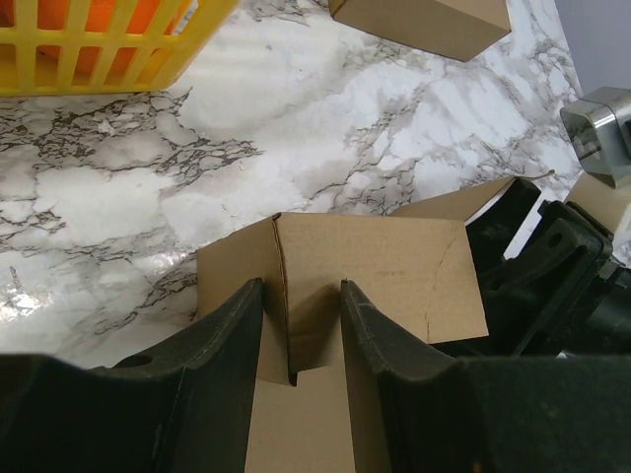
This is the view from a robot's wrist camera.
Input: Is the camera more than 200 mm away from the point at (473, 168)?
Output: yes
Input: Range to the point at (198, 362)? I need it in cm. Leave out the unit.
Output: 7.5
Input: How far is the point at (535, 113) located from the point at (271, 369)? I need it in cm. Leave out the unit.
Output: 48.5
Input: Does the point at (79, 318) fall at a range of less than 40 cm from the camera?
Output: yes
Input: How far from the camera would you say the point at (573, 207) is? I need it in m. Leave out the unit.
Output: 0.207
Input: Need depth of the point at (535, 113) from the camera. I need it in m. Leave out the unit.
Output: 0.476
